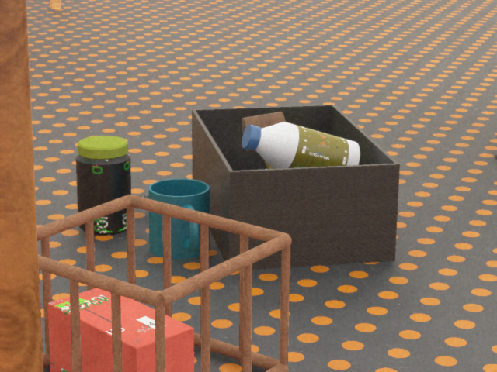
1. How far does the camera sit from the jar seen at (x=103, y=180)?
The depth is 1.46 metres.
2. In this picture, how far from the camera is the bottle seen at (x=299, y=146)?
Estimated at 1.44 metres.
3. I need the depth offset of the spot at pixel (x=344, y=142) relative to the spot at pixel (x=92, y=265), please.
Something like 0.32 metres.
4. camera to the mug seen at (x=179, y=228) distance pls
Maybe 1.40 metres.
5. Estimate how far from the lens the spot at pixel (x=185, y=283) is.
That's 0.96 metres.
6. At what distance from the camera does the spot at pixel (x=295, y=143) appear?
It's 1.44 metres away.
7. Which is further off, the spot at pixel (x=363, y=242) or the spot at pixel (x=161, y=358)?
The spot at pixel (x=363, y=242).
